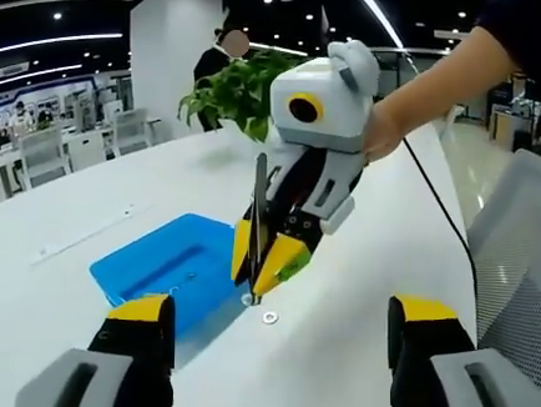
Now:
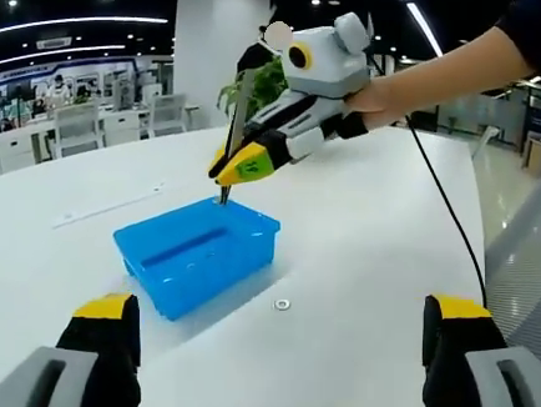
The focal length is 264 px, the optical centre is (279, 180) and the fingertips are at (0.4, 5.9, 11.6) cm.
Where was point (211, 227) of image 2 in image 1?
[185, 247]
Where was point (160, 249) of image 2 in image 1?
[137, 277]
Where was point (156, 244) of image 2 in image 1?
[133, 272]
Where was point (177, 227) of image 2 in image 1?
[152, 252]
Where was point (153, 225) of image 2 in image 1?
[129, 252]
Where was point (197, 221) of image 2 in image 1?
[171, 242]
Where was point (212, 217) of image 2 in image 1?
[185, 236]
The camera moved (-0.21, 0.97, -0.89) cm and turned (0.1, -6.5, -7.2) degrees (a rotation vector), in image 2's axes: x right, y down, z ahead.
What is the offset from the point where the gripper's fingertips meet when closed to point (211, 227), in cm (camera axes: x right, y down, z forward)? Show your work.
Match in image 1: (185, 247)
Lens distortion: small
With the camera's turn undone = (185, 247) rotated by (-0.1, 6.5, 7.2) degrees = (210, 235)
Parallax in y = 235 − 227 = 8 px, too small to triangulate
Estimated depth ≈ 36.2 cm
Right of the camera ≈ -9.8 cm
Down from the camera ≈ 6.7 cm
From the fingertips = (right, down, depth) − fingertips = (-9.8, 6.7, 36.2) − (0.4, 5.9, 11.6) = (-10.2, 0.8, 24.6) cm
Would the fingertips close on that exact spot? no
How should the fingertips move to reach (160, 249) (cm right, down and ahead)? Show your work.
Match in image 1: (137, 277)
Lens distortion: too large to triangulate
Estimated depth ≈ 30.2 cm
Right of the camera ≈ -15.2 cm
Down from the camera ≈ 8.6 cm
From the fingertips = (right, down, depth) − fingertips = (-15.2, 8.6, 30.2) − (0.4, 5.9, 11.6) = (-15.6, 2.7, 18.6) cm
Would the fingertips close on that exact spot? no
